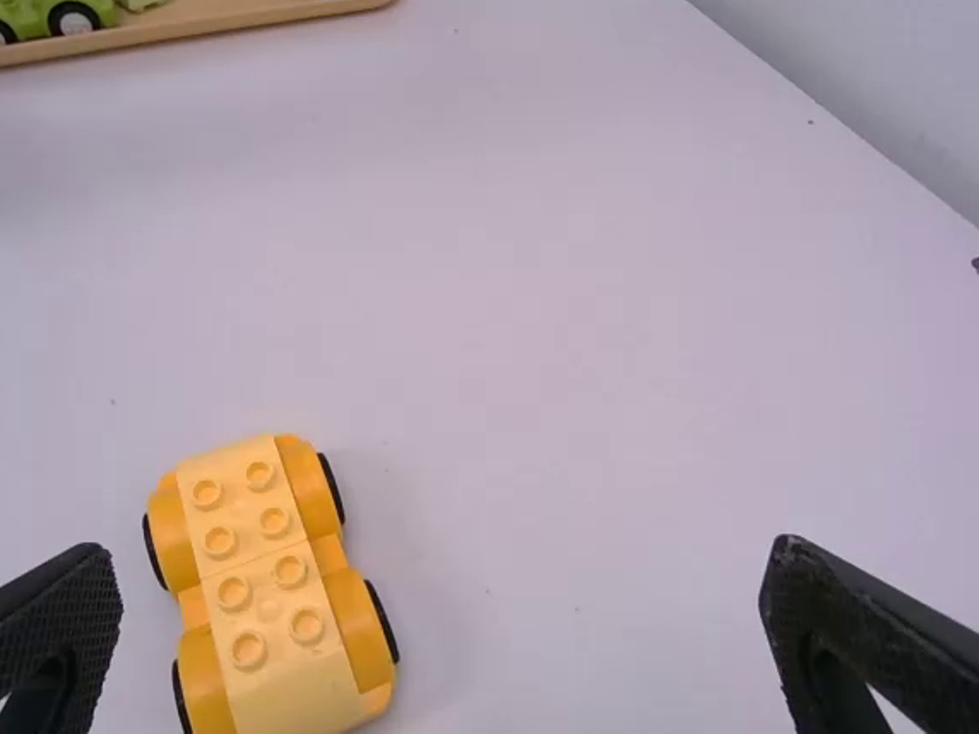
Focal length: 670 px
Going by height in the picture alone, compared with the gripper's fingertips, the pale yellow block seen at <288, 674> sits lower.
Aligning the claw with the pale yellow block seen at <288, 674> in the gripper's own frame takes 0.04m left and 0.09m down.
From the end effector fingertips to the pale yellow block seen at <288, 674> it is 0.11m.
